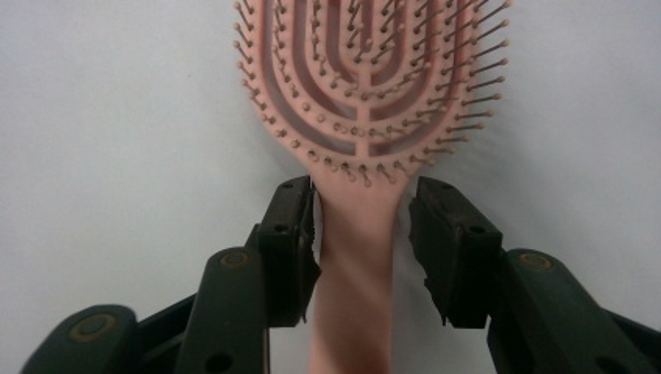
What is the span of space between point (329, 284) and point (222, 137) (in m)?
0.058

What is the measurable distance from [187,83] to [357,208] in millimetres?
68

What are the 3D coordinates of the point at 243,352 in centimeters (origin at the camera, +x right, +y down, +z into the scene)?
(-1.2, 2.3, 4.6)

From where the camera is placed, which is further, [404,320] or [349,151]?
[404,320]

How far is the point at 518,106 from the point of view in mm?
111

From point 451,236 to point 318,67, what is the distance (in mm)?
56

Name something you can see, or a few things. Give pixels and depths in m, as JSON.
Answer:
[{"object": "smooth pink handle", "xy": [353, 281], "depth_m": 0.084}]

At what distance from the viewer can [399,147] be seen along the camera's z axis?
8.3cm

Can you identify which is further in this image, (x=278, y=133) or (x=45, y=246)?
(x=45, y=246)

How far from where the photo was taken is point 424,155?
8.2 centimetres

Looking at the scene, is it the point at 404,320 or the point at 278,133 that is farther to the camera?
the point at 404,320

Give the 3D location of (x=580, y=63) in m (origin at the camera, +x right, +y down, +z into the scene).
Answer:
(0.082, -0.040, 0.110)

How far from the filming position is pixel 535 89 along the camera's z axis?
0.111 metres

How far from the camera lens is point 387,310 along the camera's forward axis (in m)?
0.086

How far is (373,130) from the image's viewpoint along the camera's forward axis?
0.084m

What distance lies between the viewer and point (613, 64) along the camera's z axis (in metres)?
0.110

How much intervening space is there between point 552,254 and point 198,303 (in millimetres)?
119

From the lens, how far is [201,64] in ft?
0.348
